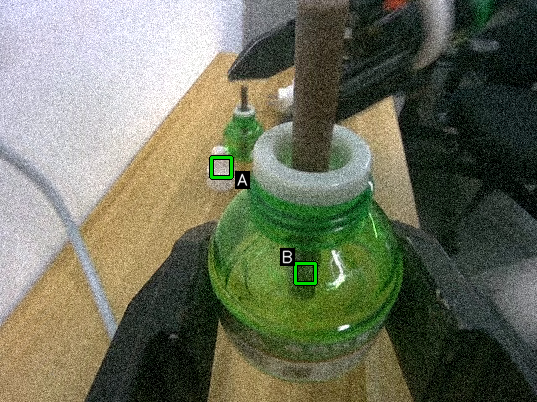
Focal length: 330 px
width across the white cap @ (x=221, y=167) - 0.025 m.
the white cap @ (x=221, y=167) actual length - 0.042 m.
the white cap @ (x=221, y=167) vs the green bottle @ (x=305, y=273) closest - The green bottle.
